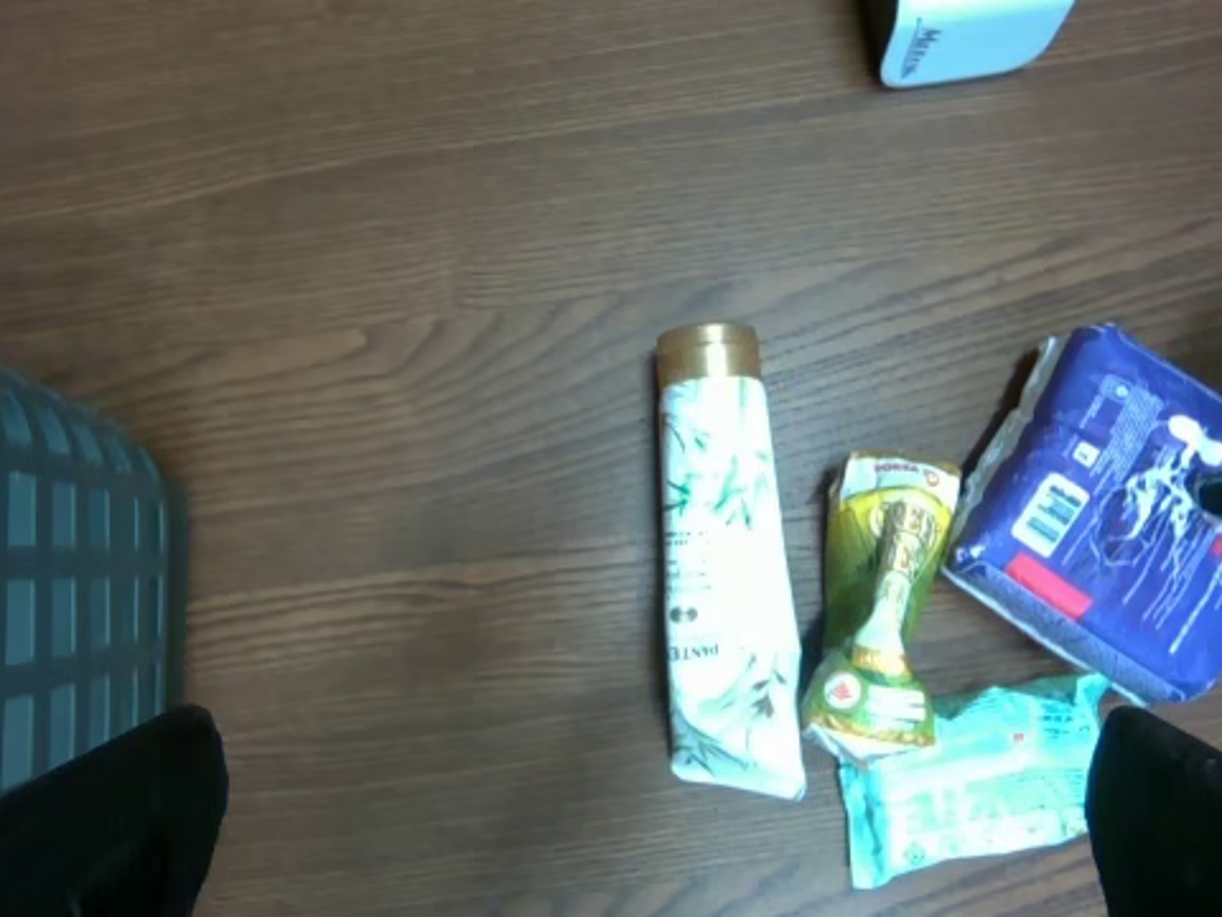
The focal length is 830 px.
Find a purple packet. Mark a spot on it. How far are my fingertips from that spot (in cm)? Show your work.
Where the fingertips would meet: pixel (630, 754), depth ≈ 9.5 cm
Purple packet: pixel (1121, 513), depth ≈ 35.3 cm
Forward = object depth - fingertip depth = 35.3 - 9.5 = 25.8 cm
Right of the fingertips ≈ 20.8 cm
Down from the fingertips ≈ -1.1 cm
Straight-line distance = √(forward² + right² + down²) = √(25.8² + 20.8² + (-1.1)²) = 33.2 cm
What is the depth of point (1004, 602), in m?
0.368
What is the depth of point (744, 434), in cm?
37.0
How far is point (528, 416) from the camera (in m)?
0.415
